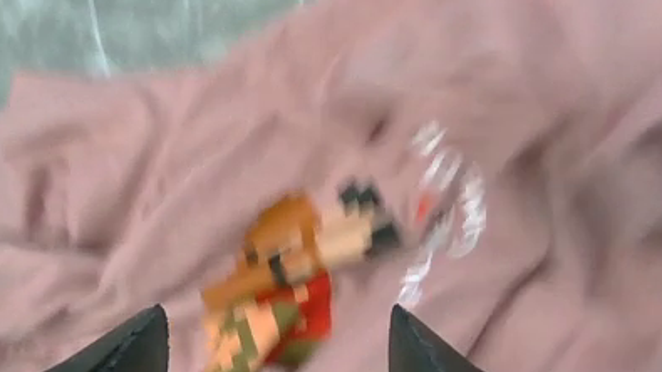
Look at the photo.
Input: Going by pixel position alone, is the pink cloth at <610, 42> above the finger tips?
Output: Yes.
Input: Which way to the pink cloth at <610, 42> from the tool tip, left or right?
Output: My answer: right.
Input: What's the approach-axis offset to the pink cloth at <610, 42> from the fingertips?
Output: Roughly 19.8 centimeters ahead of the tips.
